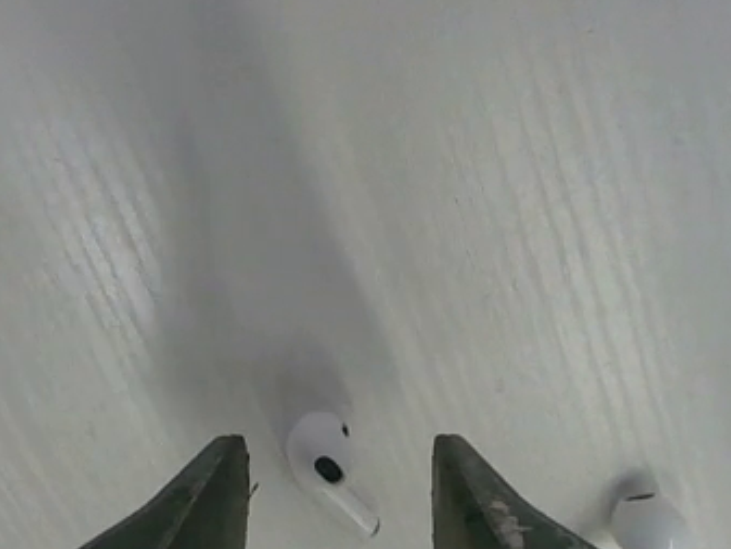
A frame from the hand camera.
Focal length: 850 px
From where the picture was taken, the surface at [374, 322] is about 16.1 centimetres away.
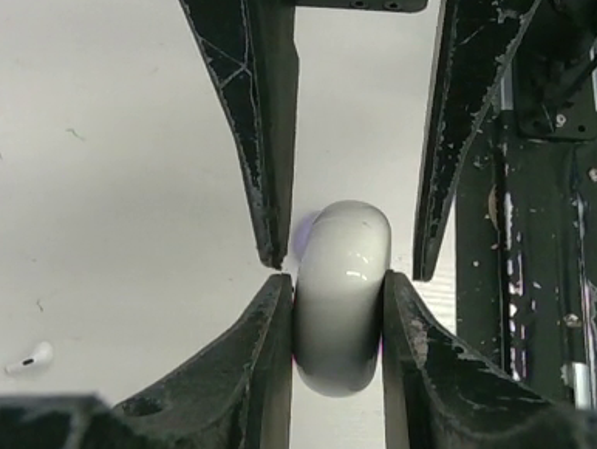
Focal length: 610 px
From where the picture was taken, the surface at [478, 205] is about 49.1 centimetres away.
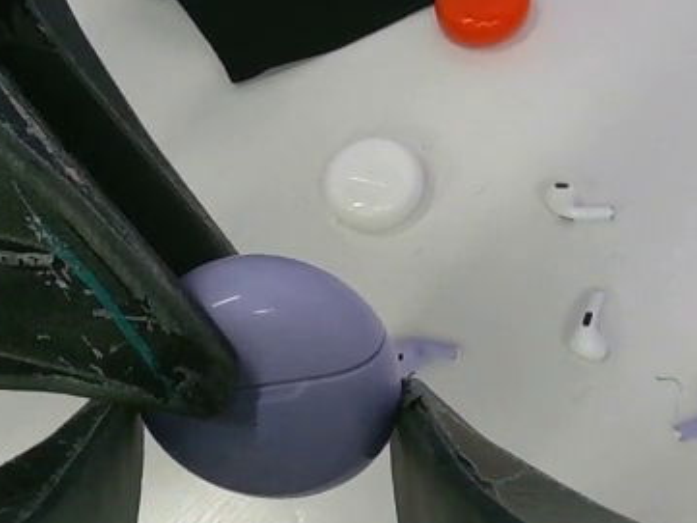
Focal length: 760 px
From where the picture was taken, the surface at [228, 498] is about 33.8 centimetres away.
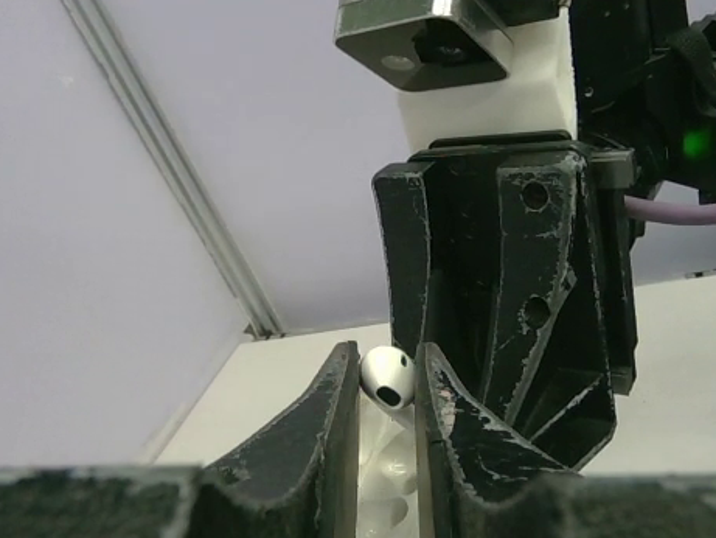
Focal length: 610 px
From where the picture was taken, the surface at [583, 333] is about 18.6 centimetres away.
